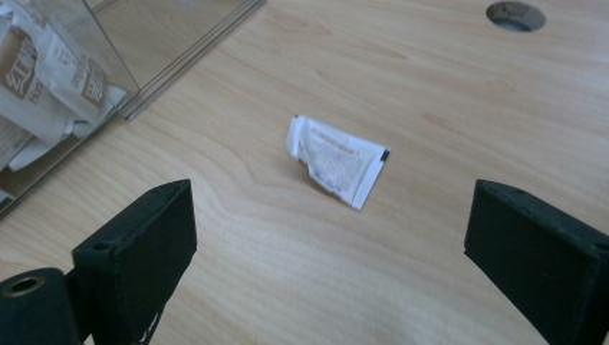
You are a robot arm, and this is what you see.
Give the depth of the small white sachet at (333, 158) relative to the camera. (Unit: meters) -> About 0.199 metres.
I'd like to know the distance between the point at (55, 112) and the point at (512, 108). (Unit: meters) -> About 0.309 metres.
